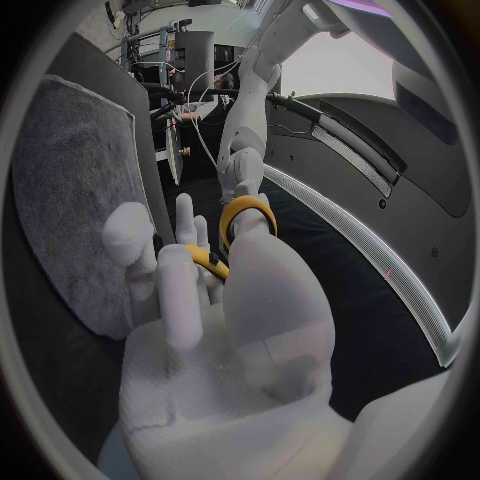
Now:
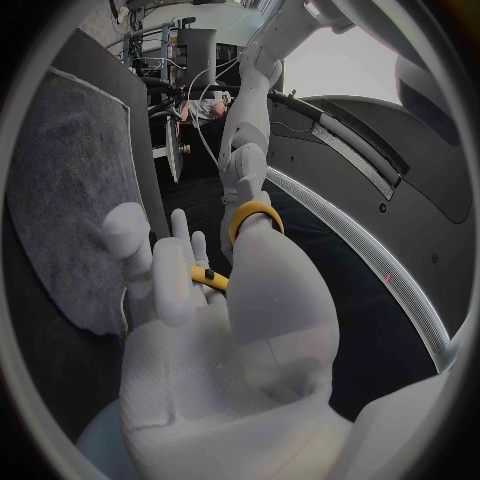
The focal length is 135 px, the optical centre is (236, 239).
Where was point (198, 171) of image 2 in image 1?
[198, 173]
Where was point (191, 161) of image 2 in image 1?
[191, 163]
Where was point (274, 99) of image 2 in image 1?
[274, 101]
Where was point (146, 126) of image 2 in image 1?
[149, 132]
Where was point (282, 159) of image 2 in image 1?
[281, 158]
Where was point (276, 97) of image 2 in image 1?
[275, 99]
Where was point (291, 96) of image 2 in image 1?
[290, 98]
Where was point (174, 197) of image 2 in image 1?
[176, 199]
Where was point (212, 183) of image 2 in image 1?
[212, 184]
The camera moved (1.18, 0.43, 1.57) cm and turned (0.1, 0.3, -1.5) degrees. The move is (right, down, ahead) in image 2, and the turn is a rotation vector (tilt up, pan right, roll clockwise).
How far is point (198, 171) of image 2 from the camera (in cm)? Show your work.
Match in image 1: (198, 173)
Lens distortion: too large to triangulate
Depth ≈ 248.6 cm
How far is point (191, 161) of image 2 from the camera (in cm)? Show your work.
Match in image 1: (191, 163)
Lens distortion: too large to triangulate
Depth ≈ 236.4 cm
